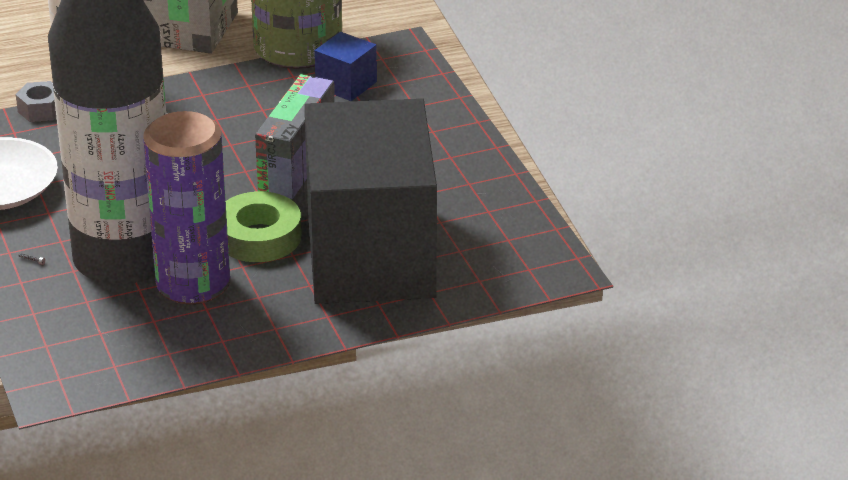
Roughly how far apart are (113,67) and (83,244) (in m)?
0.157

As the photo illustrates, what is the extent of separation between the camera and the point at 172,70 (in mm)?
1859

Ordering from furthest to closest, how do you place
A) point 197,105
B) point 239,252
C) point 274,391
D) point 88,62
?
1. point 274,391
2. point 197,105
3. point 239,252
4. point 88,62

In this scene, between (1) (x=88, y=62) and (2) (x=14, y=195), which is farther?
(2) (x=14, y=195)

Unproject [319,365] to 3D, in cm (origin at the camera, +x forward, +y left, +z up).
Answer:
(257.6, 11.9, -14.3)

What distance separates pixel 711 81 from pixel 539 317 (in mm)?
575

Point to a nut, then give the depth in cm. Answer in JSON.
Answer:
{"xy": [36, 101], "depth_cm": 178.7}

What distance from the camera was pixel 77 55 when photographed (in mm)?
1515

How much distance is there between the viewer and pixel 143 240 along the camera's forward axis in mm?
1608

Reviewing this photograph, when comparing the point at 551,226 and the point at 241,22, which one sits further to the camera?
the point at 241,22

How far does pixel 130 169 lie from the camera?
5.147ft

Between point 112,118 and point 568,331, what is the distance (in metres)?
1.171

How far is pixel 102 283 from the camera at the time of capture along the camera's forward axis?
5.332 feet

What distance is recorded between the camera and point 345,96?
1820mm

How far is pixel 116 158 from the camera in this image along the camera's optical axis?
5.119ft

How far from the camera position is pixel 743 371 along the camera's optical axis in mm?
2575

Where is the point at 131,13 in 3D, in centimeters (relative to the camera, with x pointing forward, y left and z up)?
(151.7, 19.6, 15.2)

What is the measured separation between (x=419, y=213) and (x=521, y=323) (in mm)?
1091

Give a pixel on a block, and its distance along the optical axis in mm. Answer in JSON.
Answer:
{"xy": [347, 64], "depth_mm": 1800}
